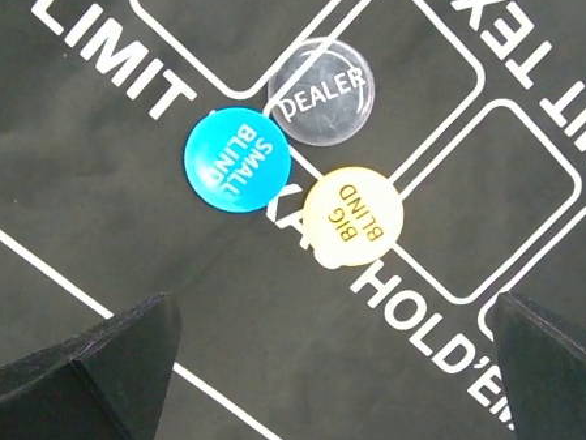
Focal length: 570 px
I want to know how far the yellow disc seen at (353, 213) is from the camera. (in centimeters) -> 28.1cm
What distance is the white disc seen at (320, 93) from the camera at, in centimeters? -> 26.8cm
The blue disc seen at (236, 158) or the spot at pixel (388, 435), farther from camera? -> the spot at pixel (388, 435)
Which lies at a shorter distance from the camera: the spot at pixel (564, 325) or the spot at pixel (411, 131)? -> the spot at pixel (564, 325)
